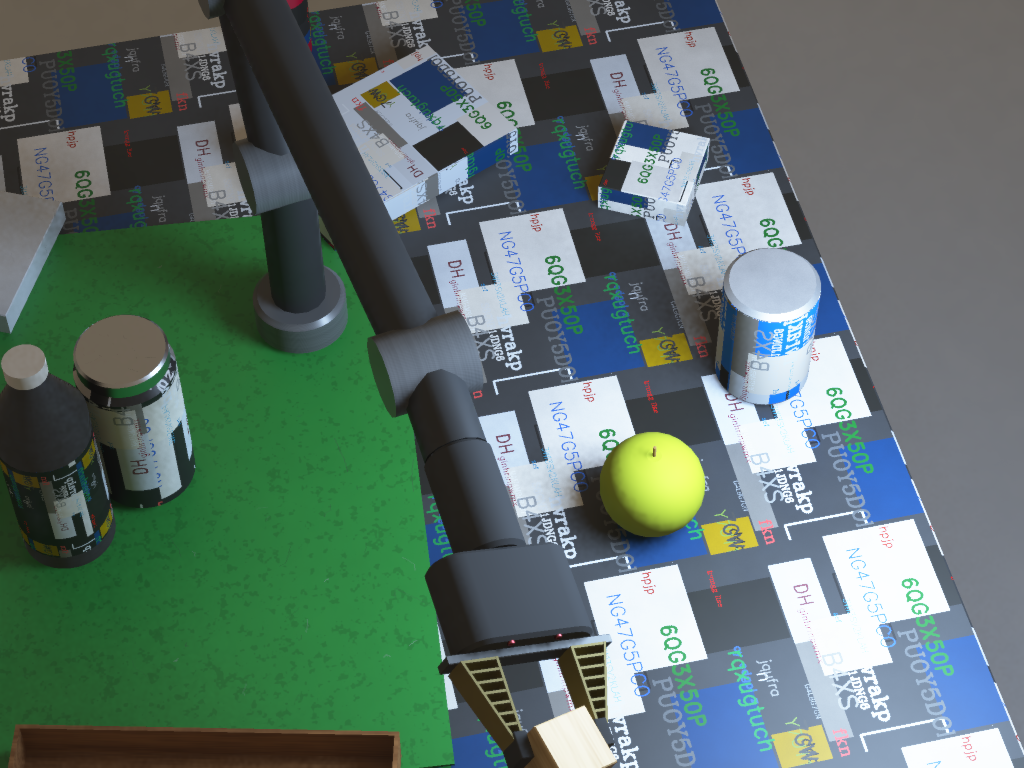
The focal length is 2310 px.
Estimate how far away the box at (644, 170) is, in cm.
193.7
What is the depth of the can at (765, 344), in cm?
185.4
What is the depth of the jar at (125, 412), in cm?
165.3
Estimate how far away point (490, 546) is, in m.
1.453
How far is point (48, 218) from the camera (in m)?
1.912
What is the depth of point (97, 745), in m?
1.618
